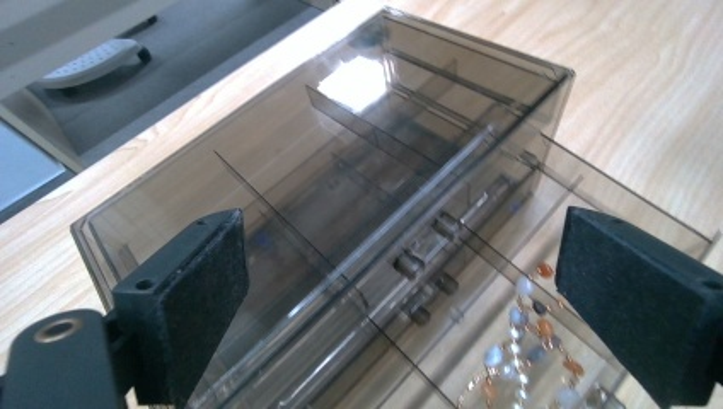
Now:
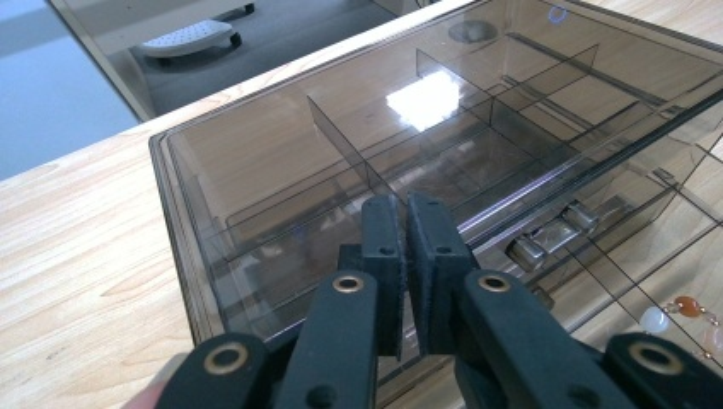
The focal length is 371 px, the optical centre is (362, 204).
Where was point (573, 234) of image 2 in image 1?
[445, 241]
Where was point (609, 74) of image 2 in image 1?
[470, 81]
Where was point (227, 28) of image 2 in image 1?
[132, 44]
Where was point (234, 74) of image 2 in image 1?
[151, 92]
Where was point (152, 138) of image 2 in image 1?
[73, 226]
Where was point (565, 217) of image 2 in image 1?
[436, 228]
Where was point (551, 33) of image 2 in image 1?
[419, 50]
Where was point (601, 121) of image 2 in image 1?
[476, 118]
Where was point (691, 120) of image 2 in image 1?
[518, 129]
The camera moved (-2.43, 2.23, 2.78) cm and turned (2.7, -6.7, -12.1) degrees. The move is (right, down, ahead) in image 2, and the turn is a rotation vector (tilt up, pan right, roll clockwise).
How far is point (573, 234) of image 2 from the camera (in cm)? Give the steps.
Match in image 1: (445, 241)
Lens distortion: small
With the camera's turn undone = (445, 241) rotated by (-2.7, 6.7, 12.1) degrees = (480, 282)
Disparity in x = 480 - 573 = -93 px
Pixels from centre = 480 - 362 = 118 px
Depth = (focal length * move right - pixels from centre * move ahead) / disparity = (371 * (-2.43) - 118 * 2.78) / (-93) = (-901.53 - 328.04) / (-93) = -1229.57 / (-93) = 13.2 cm
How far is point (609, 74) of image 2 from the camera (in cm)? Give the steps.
Match in image 1: (470, 81)
Lens distortion: small
With the camera's turn undone = (470, 81) rotated by (-2.7, 6.7, 12.1) degrees = (540, 126)
Disparity in x = 540 - 609 = -69 px
Pixels from centre = 540 - 362 = 178 px
Depth = (focal length * move right - pixels from centre * move ahead) / disparity = (371 * (-2.43) - 178 * 2.78) / (-69) = (-901.53 - 494.84) / (-69) = -1396.37 / (-69) = 20.2 cm
